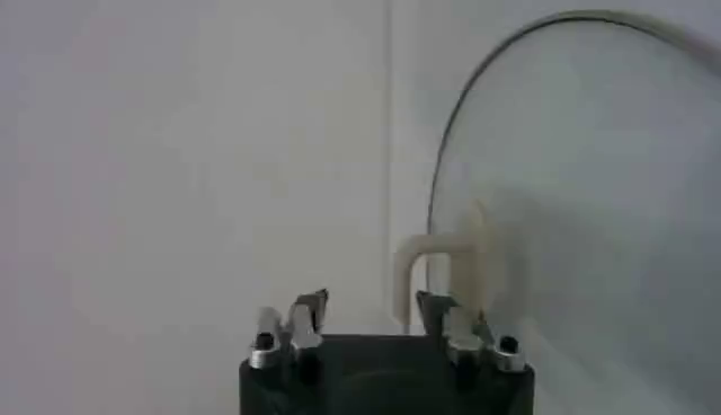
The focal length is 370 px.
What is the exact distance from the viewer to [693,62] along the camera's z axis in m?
0.110

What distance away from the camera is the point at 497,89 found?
0.212 m

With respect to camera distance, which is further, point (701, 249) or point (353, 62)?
point (353, 62)

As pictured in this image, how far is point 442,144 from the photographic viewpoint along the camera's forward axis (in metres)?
0.302

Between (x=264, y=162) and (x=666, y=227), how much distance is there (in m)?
0.466

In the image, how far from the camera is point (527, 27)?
0.589ft

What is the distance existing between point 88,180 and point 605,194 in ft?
1.908

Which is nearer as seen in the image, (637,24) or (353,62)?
(637,24)

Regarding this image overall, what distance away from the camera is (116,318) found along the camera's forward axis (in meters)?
0.556

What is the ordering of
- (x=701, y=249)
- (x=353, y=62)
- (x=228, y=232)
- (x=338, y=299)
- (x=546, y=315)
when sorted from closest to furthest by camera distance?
1. (x=701, y=249)
2. (x=546, y=315)
3. (x=353, y=62)
4. (x=228, y=232)
5. (x=338, y=299)

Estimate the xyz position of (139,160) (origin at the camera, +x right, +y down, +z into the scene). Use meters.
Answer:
(-0.295, -0.063, 0.498)

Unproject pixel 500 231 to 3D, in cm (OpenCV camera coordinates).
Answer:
(8.5, 1.4, 22.1)

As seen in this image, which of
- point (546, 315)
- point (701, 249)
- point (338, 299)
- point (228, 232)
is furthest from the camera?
point (338, 299)

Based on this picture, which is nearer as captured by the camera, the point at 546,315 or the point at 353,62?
the point at 546,315

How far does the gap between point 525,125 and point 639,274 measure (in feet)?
0.292

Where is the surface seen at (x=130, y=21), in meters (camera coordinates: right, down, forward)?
(-0.279, -0.227, 0.452)

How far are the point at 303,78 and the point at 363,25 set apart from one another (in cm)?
10.4

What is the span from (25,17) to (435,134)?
0.500 m

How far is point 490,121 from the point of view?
223 millimetres

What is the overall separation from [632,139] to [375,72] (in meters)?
0.412

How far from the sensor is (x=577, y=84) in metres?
0.153

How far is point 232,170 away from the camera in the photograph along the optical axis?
1.695ft

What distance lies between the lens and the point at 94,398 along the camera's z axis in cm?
58.8
